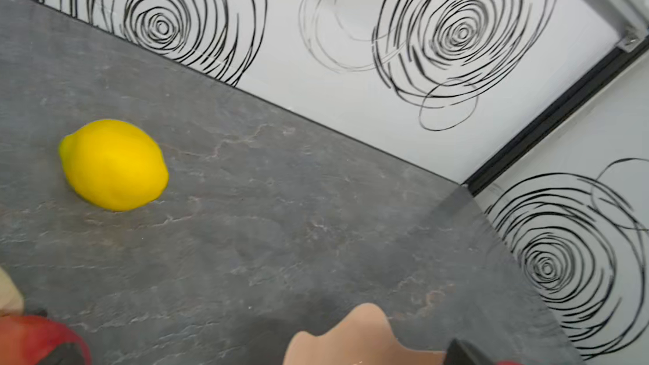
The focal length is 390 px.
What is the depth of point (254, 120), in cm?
57.8
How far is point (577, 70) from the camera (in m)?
0.767
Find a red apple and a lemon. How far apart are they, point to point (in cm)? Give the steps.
Red apple: pixel (9, 344), depth ≈ 19.7 cm
Lemon: pixel (113, 163), depth ≈ 31.0 cm
Gap in the image plane ≈ 7.9 cm
Depth gap = 31.0 - 19.7 = 11.3 cm
Straight-line distance = sqrt(gap in the image plane^2 + depth gap^2) = sqrt(7.9^2 + 11.3^2) = 13.8 cm
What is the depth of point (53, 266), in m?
0.283
